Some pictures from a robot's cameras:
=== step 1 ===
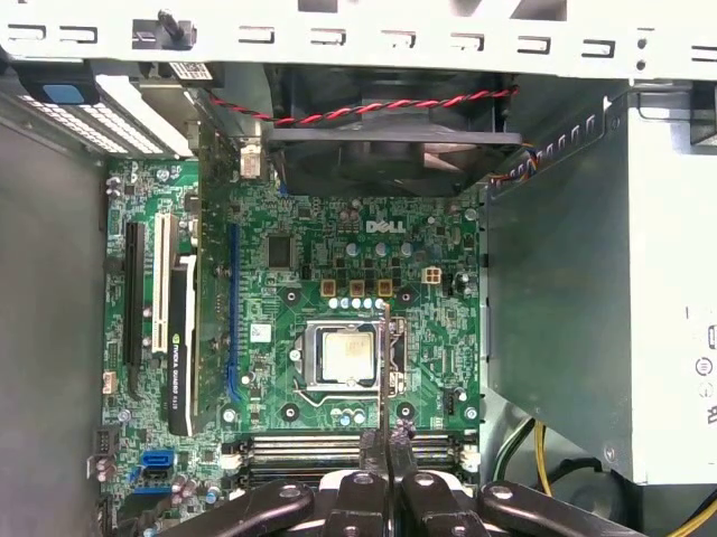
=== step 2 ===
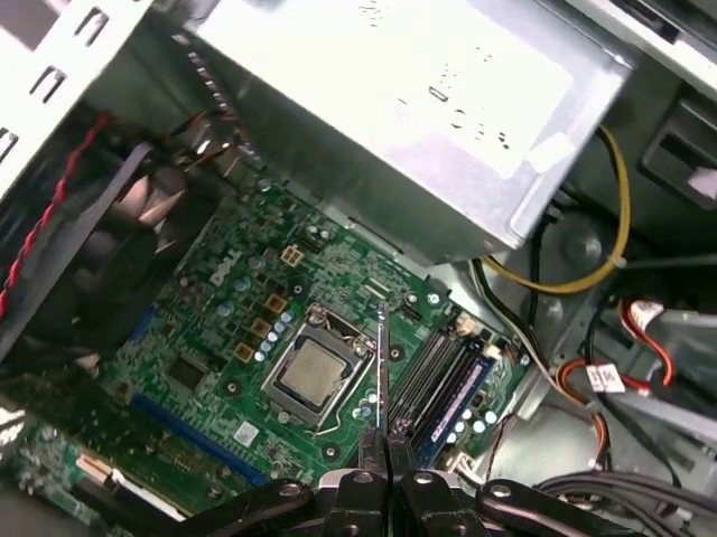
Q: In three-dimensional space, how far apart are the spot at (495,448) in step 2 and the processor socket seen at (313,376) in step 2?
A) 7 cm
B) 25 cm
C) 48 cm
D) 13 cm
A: D)
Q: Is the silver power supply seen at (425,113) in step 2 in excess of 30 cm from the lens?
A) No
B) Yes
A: A)
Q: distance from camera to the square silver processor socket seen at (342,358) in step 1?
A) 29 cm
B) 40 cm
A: A)
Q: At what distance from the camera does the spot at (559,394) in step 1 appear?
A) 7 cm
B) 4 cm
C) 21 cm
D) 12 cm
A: C)
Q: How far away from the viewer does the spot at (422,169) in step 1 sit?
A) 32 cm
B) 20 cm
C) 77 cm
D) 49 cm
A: B)
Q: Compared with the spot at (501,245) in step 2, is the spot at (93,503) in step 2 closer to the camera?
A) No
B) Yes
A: A)
